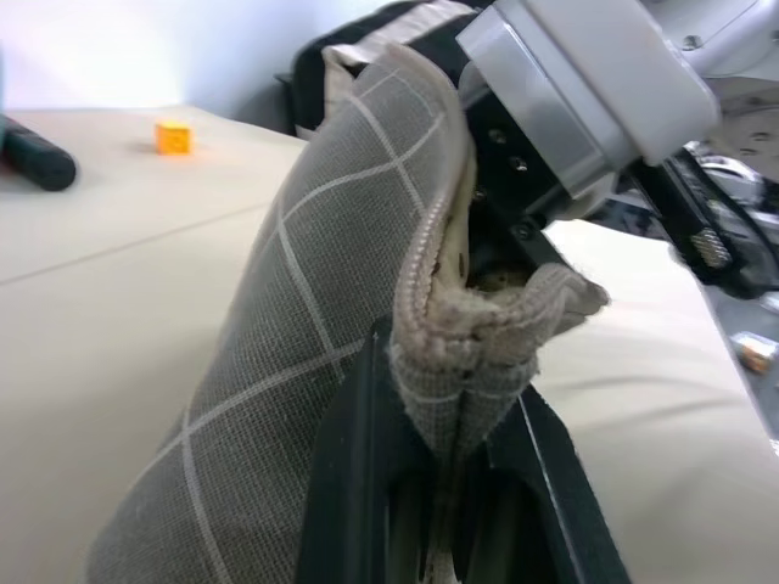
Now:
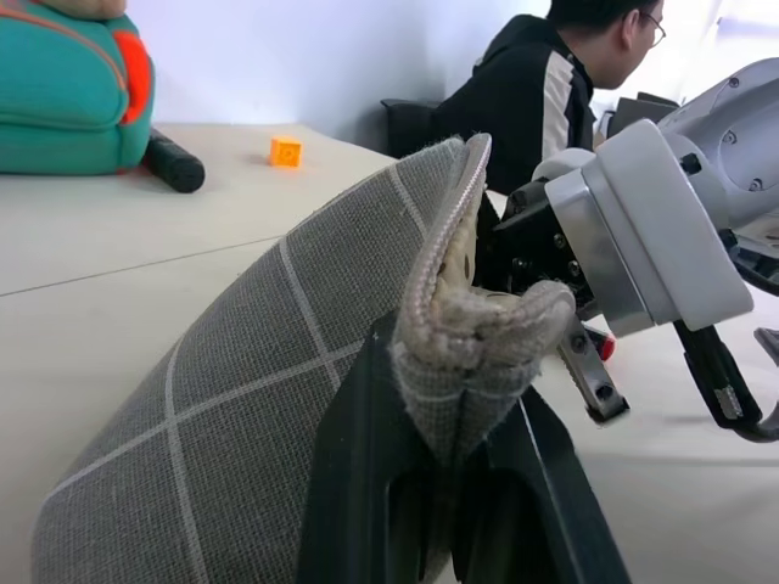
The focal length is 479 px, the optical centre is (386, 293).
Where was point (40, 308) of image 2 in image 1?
out of view
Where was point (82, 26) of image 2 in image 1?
out of view
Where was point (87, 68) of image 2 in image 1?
out of view
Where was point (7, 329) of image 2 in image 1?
out of view
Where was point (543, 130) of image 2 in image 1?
hidden
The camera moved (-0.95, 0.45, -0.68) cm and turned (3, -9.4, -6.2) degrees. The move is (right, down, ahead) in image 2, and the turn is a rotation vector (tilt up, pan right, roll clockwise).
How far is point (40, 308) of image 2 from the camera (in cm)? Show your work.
In image 1: out of view, so can't triangulate
Depth ≈ 24.6 cm
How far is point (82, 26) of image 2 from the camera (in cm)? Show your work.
In image 1: out of view, so can't triangulate
Depth ≈ 41.9 cm
